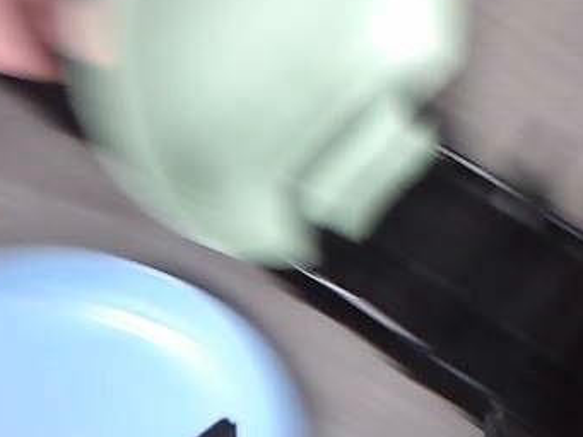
i need the depth for point (16, 2)
Give it in centimeters. No need to be exact. -> 32cm
Can you tell how far the blue plate located at (36, 434) is from the camera? Give it in centimeters. No need to be exact. -> 33cm
Give me the depth of the rack located at (518, 296). Give it in centimeters. No need to be exact. -> 35cm
how far between point (29, 168) and the green plate located at (259, 57)
Give it in centimeters. No need to be exact. -> 13cm
